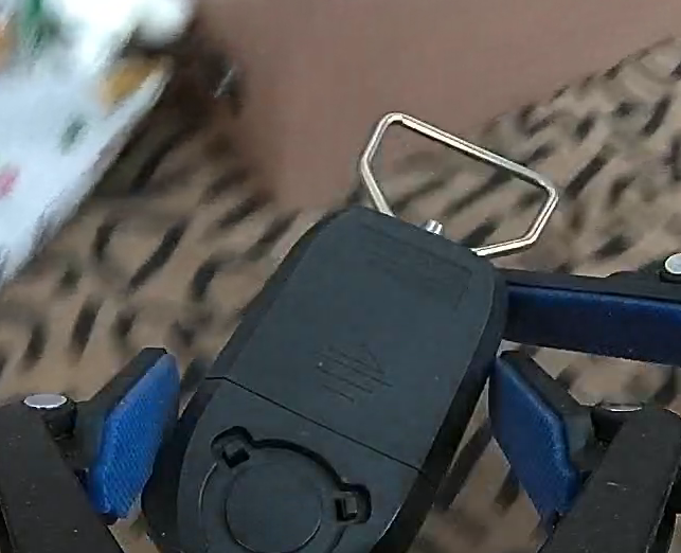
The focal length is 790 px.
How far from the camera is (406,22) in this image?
249 mm

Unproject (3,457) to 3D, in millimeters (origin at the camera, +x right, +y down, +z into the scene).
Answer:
(-40, 22, 87)

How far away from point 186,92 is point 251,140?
6.1 cm

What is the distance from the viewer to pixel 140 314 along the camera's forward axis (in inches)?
10.29

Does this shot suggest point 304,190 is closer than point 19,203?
No

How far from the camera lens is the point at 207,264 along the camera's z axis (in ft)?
0.91

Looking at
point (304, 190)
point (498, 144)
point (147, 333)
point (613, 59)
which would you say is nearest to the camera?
point (147, 333)

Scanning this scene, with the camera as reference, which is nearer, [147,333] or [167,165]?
[147,333]

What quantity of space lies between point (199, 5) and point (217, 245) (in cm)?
8.6

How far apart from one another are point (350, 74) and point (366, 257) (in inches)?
4.76

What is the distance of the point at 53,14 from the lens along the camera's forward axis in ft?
0.87

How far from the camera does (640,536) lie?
7.2cm

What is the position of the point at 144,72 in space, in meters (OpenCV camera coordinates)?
(-0.069, -0.071, 0.267)

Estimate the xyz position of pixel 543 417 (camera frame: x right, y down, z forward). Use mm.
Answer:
(29, 21, 111)

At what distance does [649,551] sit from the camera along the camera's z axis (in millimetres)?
72

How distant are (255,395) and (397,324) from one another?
2.9 cm

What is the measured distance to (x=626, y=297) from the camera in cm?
15.6

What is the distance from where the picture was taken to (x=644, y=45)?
361 mm

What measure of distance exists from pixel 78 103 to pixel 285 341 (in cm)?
16.3

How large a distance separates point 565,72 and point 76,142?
209mm

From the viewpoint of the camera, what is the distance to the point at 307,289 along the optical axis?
0.480 feet

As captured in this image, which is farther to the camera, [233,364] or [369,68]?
[369,68]

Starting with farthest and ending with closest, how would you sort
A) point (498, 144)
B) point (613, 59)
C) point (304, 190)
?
point (613, 59) → point (498, 144) → point (304, 190)
